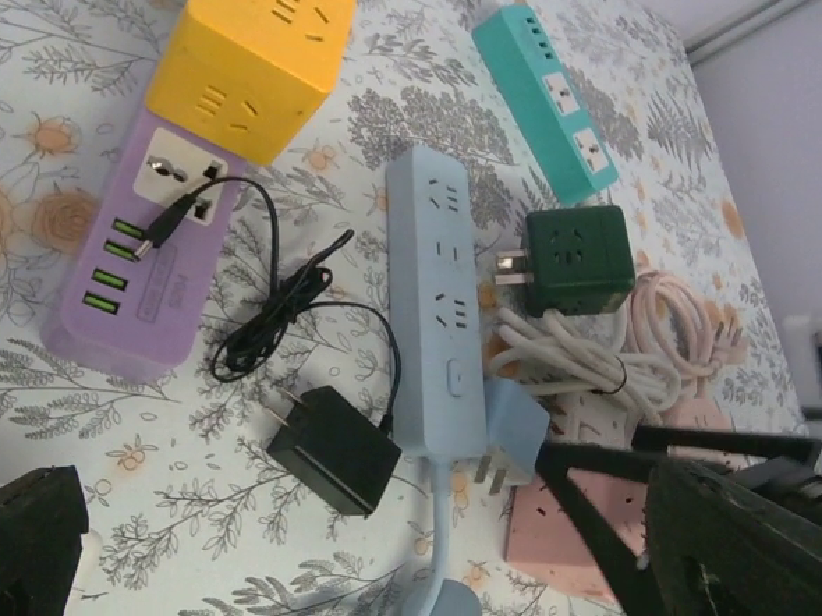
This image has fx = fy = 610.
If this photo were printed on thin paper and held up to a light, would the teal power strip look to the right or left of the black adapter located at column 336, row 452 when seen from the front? right
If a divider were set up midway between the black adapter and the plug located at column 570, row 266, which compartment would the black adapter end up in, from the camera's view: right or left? left
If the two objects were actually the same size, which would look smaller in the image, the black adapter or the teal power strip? the teal power strip
